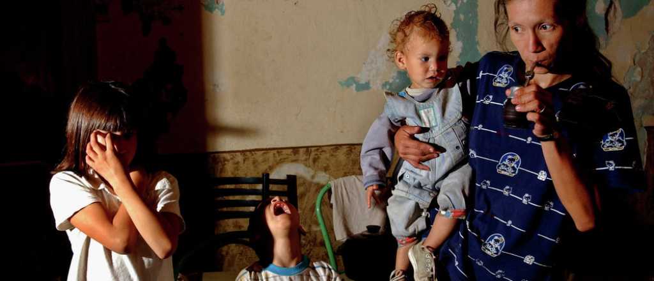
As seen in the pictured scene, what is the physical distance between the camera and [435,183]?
205cm

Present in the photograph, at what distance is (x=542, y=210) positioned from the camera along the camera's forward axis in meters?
1.56

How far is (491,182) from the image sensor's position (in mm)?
1678

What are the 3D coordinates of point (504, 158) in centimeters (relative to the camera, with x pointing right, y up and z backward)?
(55, -5, -163)

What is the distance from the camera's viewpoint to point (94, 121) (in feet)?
5.91

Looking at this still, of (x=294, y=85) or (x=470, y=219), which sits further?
(x=294, y=85)

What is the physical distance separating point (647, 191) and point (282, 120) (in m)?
2.92

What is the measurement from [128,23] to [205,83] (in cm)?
64

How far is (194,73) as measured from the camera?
144 inches

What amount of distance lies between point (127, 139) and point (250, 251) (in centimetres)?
224

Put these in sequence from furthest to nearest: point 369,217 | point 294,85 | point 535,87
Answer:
point 294,85 → point 369,217 → point 535,87

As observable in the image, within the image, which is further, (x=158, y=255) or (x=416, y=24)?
(x=416, y=24)

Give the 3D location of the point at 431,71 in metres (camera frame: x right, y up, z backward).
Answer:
(0.42, 0.27, -2.09)

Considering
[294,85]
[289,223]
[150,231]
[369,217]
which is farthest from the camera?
[294,85]

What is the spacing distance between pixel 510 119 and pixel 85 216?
1.39 m

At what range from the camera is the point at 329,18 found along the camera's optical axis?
3746 mm

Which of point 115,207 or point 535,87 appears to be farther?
point 115,207

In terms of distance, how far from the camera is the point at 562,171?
143 centimetres

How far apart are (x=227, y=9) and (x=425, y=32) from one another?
194 centimetres

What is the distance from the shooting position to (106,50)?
354 centimetres

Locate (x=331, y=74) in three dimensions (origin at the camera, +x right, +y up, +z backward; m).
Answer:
(0.03, 0.48, -3.80)

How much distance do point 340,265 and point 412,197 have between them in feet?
7.25

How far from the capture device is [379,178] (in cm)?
217
